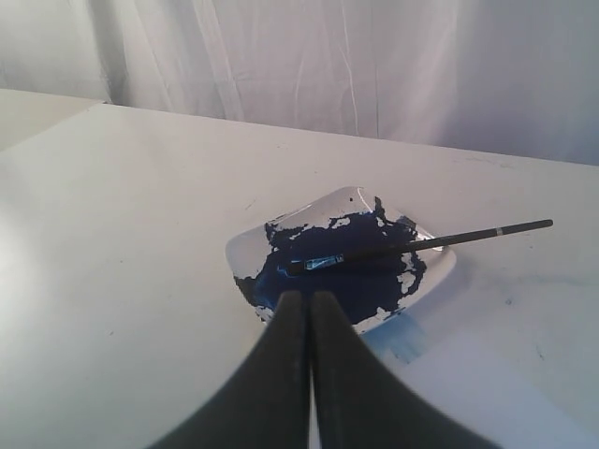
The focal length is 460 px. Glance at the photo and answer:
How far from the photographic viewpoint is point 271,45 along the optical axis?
0.99m

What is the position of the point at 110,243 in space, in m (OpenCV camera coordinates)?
(-0.286, 0.061, 0.707)

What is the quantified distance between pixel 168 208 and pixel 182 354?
0.31m

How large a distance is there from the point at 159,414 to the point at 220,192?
40.0 centimetres

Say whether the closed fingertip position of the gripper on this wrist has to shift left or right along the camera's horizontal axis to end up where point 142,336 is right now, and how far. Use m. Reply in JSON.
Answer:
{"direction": "left", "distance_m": 0.184}

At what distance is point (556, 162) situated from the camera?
716 millimetres

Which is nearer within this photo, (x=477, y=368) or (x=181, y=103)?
(x=477, y=368)

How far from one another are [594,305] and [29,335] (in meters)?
0.65

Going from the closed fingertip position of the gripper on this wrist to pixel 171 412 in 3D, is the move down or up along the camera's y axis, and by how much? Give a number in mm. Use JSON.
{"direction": "down", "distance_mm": 170}

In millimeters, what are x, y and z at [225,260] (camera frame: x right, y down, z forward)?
(-101, 78, 633)

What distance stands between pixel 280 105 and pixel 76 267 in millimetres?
580

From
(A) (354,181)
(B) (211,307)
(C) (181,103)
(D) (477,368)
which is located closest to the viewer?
(D) (477,368)

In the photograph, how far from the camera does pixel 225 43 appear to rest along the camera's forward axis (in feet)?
3.53

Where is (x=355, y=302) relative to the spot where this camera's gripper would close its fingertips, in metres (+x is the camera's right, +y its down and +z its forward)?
(0.063, 0.080, 0.408)

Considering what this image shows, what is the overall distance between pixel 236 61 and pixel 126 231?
529 millimetres

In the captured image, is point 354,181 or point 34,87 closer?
point 354,181

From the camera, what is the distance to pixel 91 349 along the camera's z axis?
0.54 metres

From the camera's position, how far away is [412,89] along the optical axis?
845mm

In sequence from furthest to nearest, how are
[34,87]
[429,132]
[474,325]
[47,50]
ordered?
[34,87] > [47,50] > [429,132] > [474,325]

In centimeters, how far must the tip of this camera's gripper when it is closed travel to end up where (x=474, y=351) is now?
39.9

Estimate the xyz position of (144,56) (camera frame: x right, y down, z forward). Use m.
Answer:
(-0.422, -0.404, 1.272)

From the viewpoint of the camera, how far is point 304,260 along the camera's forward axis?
1.977 ft

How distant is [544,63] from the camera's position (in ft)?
2.29

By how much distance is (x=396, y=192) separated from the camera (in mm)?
711

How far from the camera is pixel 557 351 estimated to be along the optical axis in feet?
1.47

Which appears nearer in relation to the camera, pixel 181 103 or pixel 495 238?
pixel 495 238

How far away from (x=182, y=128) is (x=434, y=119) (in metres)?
0.54
